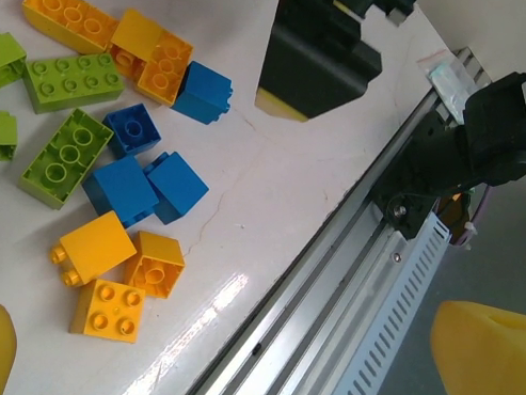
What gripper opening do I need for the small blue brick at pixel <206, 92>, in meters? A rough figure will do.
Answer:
0.04
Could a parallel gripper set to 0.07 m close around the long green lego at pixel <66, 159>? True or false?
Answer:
True.
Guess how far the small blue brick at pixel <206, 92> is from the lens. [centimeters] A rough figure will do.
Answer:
34
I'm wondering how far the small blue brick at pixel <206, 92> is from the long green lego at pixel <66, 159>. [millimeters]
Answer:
122
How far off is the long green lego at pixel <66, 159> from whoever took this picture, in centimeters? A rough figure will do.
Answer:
28
